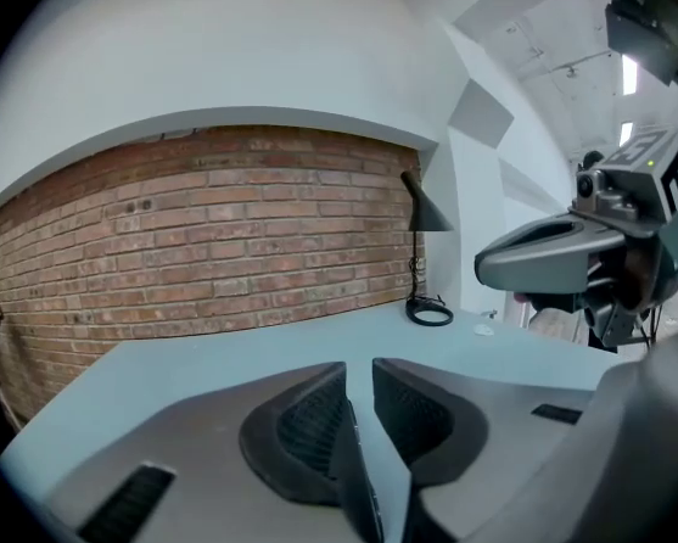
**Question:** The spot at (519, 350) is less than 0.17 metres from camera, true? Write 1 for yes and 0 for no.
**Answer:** 0

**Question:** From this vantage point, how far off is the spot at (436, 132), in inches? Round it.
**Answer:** 23

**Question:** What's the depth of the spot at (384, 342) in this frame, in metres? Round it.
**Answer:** 0.45

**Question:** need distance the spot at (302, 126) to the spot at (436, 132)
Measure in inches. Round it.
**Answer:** 21

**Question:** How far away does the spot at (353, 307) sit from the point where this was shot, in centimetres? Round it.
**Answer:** 70

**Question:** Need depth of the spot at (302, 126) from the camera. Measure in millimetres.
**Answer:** 512

